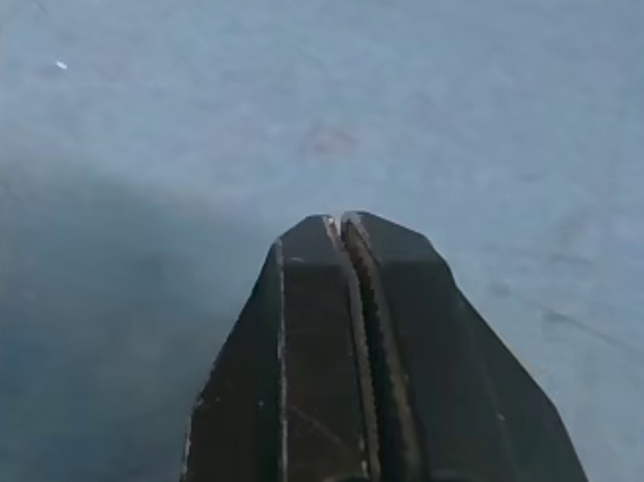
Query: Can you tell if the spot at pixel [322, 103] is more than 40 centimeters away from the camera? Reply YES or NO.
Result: NO.
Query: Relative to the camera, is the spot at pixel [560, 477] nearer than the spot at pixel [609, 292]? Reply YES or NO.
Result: YES.
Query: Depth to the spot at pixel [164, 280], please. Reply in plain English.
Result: The spot at pixel [164, 280] has a depth from the camera of 14.3 centimeters.
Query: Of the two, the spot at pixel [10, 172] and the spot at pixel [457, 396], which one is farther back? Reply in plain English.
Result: Between the spot at pixel [457, 396] and the spot at pixel [10, 172], the one that lies farther from the camera is the spot at pixel [10, 172].
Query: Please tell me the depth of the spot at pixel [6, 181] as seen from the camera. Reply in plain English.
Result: In this image, the depth of the spot at pixel [6, 181] is roughly 15.5 centimeters.
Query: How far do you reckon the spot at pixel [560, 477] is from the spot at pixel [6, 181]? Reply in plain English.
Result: The actual distance between the spot at pixel [560, 477] and the spot at pixel [6, 181] is close to 12.6 centimeters.
